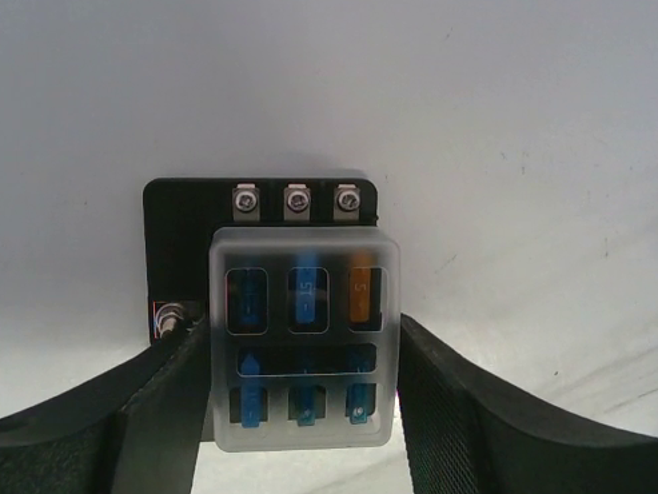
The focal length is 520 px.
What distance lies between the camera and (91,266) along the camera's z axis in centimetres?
15.9

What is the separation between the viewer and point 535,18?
16.7 cm

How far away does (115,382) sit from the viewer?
9.3 cm

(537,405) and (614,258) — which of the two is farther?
(614,258)

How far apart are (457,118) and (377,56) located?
0.032 meters

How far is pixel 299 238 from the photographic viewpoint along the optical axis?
0.460 feet

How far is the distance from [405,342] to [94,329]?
0.099 meters

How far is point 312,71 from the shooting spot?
15.9 centimetres

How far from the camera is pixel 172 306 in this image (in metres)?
0.162

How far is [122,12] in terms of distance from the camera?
148 millimetres

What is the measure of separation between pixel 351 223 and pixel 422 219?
0.026 metres

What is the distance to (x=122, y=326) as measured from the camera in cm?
16.4

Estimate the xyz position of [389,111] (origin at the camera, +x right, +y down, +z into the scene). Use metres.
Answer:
(0.019, -0.042, 0.165)

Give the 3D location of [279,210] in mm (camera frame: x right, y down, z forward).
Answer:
(-15, -11, 160)

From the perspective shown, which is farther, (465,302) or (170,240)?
(465,302)

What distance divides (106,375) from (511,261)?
0.448ft

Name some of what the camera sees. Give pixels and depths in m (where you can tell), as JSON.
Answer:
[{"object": "fuse box", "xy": [190, 224], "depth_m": 0.158}, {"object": "clear cover", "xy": [303, 434]}]
